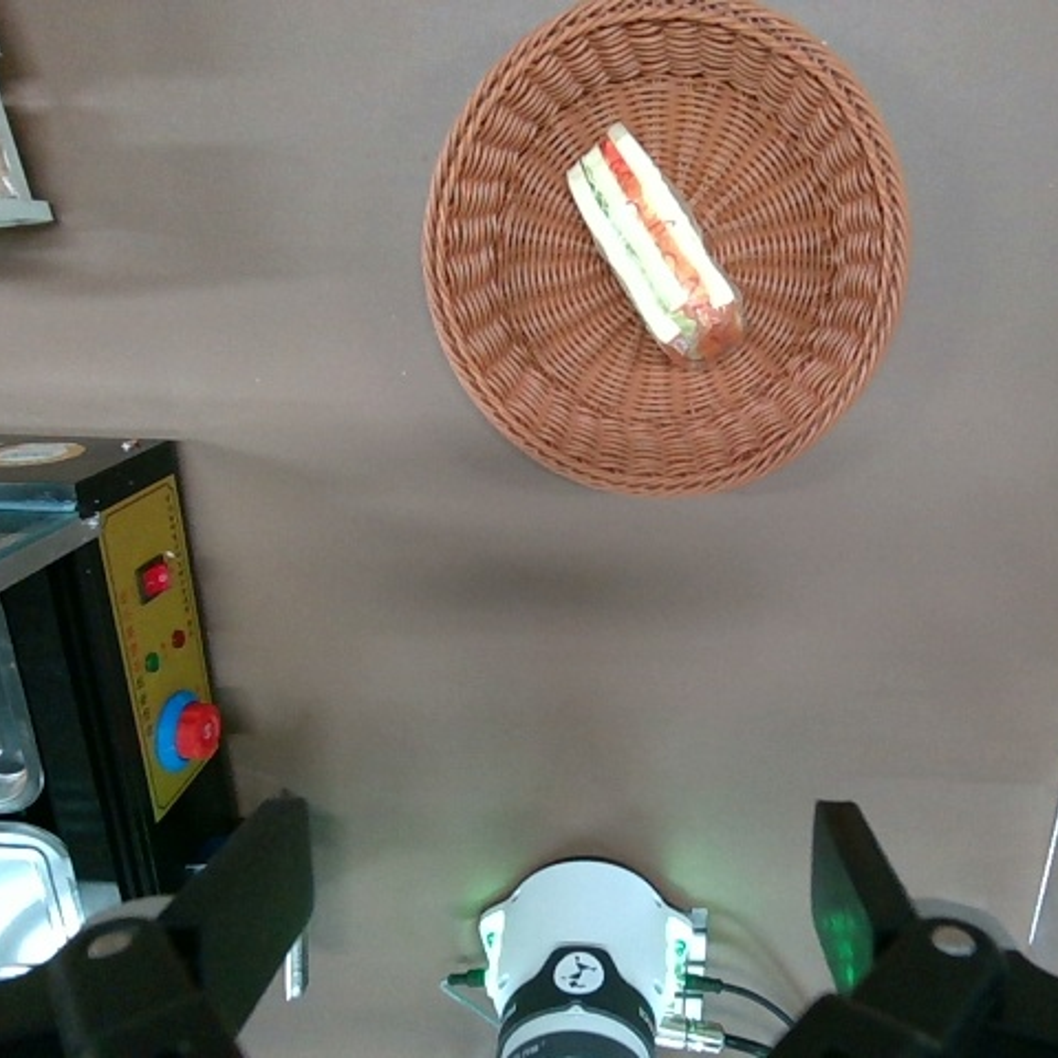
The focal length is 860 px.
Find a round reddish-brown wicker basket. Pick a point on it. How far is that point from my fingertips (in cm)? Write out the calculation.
Where the fingertips would meet: pixel (568, 814), depth ≈ 16.3 cm
Round reddish-brown wicker basket: pixel (741, 104), depth ≈ 52.4 cm
Forward = object depth − fingertip depth = 52.4 − 16.3 = 36.1 cm
Right of the fingertips ≈ 8.0 cm
Down from the fingertips ≈ -32.1 cm
Distance = √(forward² + right² + down²) = √(36.1² + 8.0² + (-32.1)²) = 49.0 cm
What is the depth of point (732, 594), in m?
0.65
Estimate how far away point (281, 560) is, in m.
0.65
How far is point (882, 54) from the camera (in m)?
0.53
